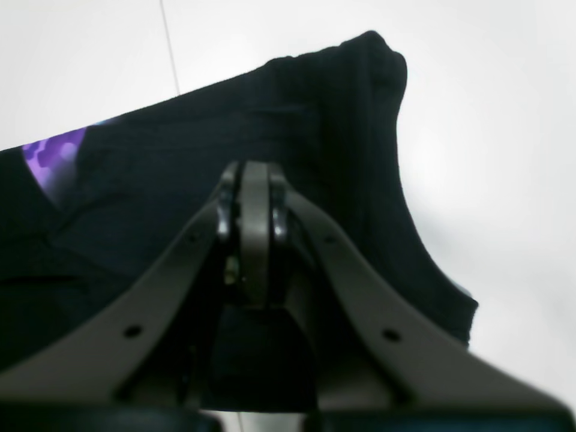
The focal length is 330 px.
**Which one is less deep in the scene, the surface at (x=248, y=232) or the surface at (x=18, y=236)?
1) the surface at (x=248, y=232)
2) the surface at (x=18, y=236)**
1

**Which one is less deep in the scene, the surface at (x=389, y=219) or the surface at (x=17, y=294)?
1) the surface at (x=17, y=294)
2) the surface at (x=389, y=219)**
2

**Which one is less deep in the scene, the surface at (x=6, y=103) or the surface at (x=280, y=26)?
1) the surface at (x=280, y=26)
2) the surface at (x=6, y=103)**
1

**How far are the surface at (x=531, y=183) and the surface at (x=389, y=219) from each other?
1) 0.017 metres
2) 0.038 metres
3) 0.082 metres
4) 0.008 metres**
3

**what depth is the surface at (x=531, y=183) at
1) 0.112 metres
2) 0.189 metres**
2

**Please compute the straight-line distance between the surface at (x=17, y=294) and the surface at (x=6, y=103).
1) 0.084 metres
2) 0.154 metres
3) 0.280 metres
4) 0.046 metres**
2

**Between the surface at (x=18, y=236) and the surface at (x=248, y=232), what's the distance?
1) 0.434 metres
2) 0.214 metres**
2

